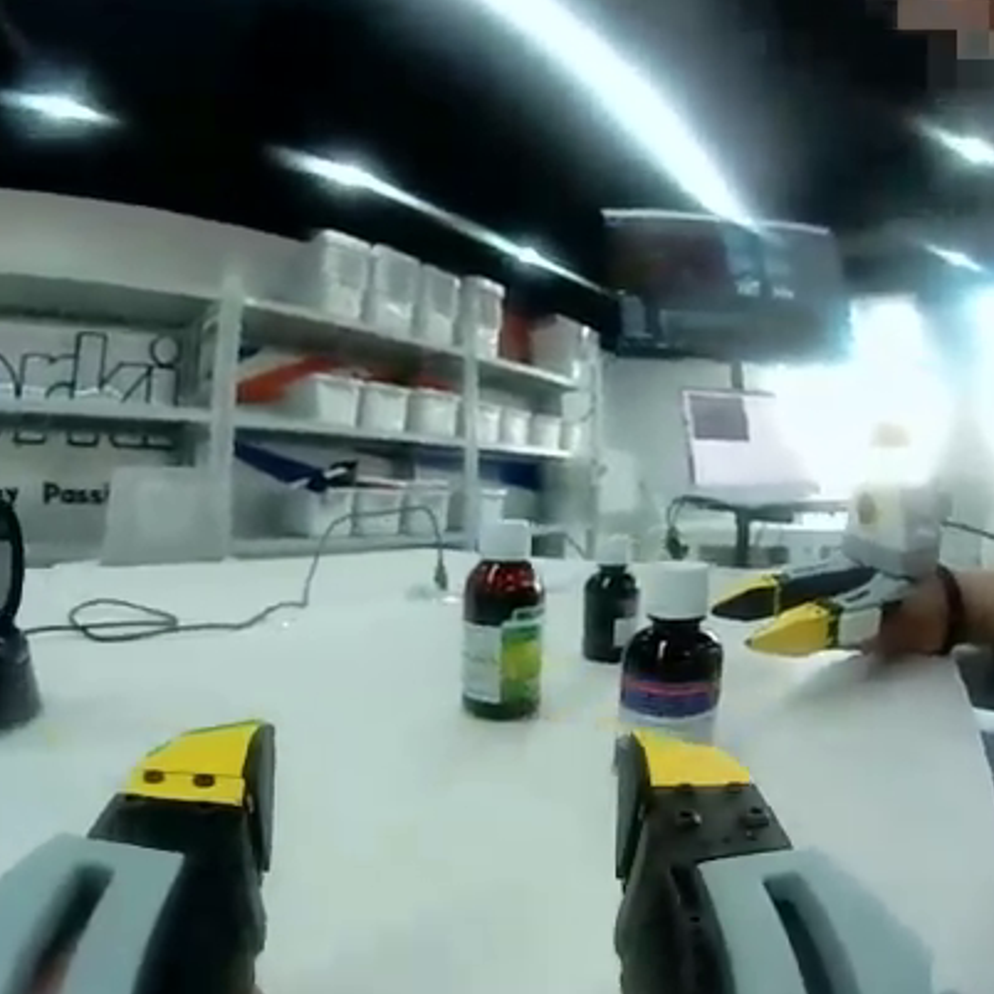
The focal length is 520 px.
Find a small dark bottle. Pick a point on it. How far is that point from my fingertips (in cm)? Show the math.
Where the fingertips would meet: pixel (417, 721), depth: about 12.4 cm
Small dark bottle: pixel (503, 597), depth: about 28.7 cm
Ahead = object depth - fingertip depth = 28.7 - 12.4 = 16.3 cm
Right of the fingertips: about 4.5 cm
Down from the fingertips: about -0.7 cm
Total distance = sqrt(ahead^2 + right^2 + down^2) = sqrt(16.3^2 + 4.5^2 + (-0.7)^2) = 16.9 cm
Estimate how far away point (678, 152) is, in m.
2.166
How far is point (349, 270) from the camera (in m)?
2.310
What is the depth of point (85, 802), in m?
0.163
